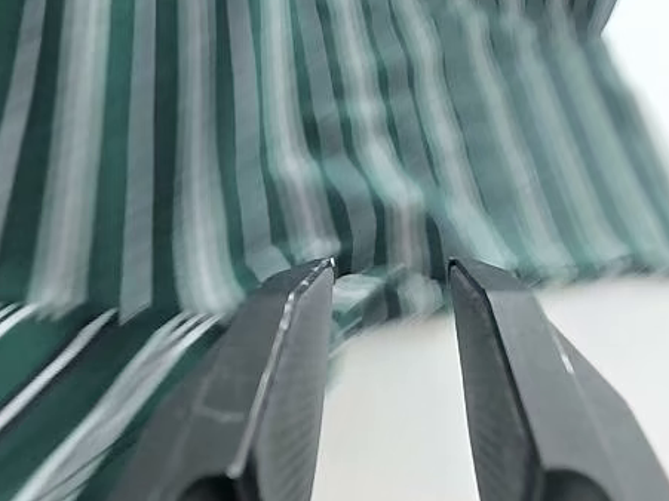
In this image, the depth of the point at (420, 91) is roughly 8.7 inches.
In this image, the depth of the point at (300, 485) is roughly 2.6 inches.
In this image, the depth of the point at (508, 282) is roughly 2.9 inches.
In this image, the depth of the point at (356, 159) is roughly 7.4 inches.
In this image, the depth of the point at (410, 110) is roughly 8.4 inches.
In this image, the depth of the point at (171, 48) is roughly 7.3 inches.
